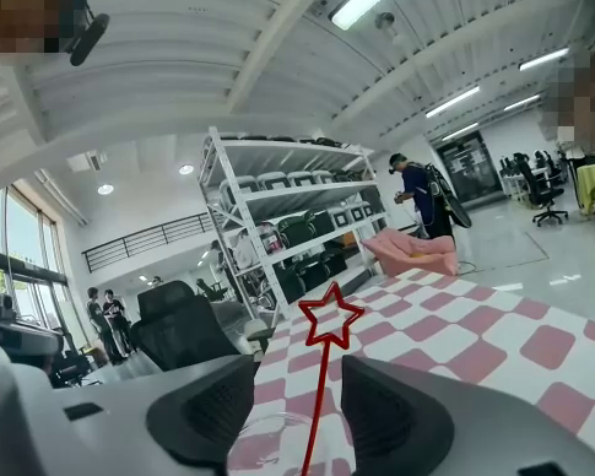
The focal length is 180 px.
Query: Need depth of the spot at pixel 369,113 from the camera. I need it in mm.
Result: 3110 mm
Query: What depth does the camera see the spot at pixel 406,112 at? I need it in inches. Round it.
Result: 132 in
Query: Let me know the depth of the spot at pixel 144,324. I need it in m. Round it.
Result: 0.74 m
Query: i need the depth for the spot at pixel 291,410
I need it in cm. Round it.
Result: 23 cm
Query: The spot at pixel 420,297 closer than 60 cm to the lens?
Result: yes
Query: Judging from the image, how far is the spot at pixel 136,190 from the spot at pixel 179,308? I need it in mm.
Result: 6557 mm
